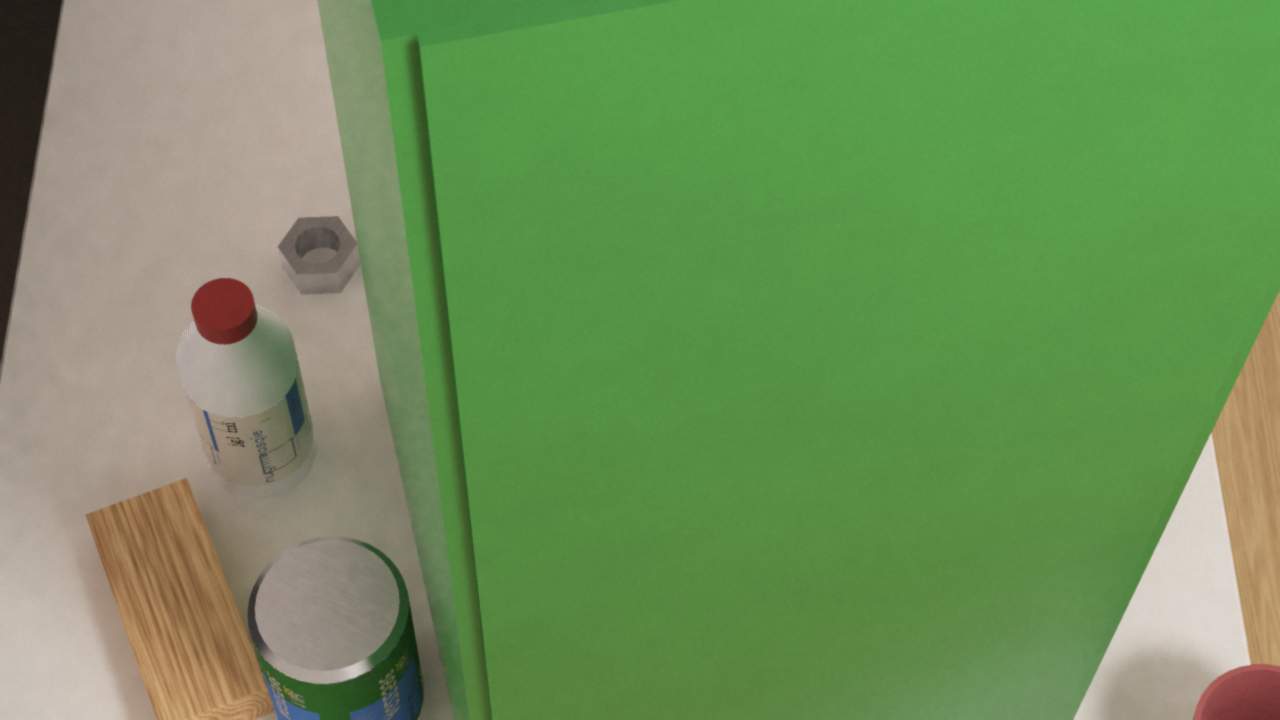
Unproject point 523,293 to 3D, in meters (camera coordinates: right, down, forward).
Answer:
(-0.032, -0.018, 0.603)

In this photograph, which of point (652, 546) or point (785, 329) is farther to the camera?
point (652, 546)

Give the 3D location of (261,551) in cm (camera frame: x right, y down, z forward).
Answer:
(-19.7, 10.0, 113.9)

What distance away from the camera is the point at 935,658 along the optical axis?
2.984 ft

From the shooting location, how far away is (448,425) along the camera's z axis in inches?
25.97

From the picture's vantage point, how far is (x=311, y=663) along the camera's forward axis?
3.241ft

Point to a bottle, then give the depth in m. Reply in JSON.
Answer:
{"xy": [246, 392], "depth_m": 1.068}

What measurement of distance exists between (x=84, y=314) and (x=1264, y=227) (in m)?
0.737

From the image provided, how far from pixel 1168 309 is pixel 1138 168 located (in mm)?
89

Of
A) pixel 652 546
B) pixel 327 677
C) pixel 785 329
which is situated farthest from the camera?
pixel 327 677

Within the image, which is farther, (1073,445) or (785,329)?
(1073,445)

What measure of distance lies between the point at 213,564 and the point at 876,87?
62.9 cm

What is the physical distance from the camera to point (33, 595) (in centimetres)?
112.4

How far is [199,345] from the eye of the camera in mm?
1060

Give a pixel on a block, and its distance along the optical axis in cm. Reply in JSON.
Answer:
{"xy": [178, 608], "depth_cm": 108.8}

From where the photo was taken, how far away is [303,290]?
1.220 meters

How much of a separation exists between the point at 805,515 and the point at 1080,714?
0.392 meters

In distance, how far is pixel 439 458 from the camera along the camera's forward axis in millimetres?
675

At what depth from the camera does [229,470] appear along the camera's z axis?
1132 mm
